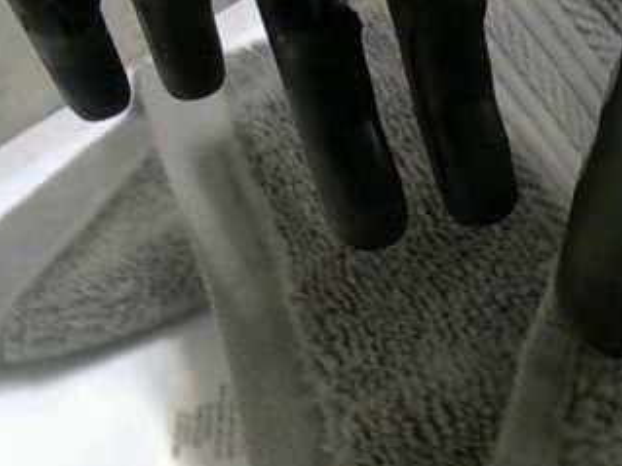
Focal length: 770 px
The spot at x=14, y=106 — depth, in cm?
Somewhere near 63.5cm.
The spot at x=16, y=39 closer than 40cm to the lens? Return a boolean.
false
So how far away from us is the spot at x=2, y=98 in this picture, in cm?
I'd say 63.1cm.
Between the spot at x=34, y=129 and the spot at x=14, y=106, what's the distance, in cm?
Close to 2.8cm.
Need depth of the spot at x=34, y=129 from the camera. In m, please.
Its depth is about 0.624m.
